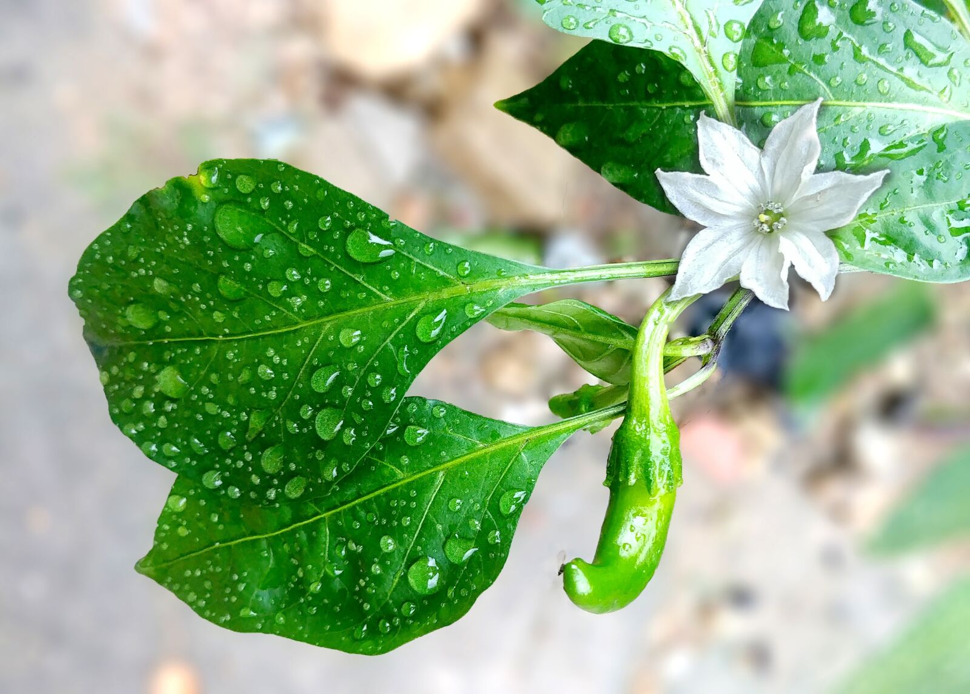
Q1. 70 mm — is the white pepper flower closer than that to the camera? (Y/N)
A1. N

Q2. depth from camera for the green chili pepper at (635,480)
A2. 110 mm

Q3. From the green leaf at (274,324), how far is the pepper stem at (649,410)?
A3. 40 mm

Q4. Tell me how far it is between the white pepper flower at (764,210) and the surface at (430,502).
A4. 48 mm

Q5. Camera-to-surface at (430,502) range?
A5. 124 mm

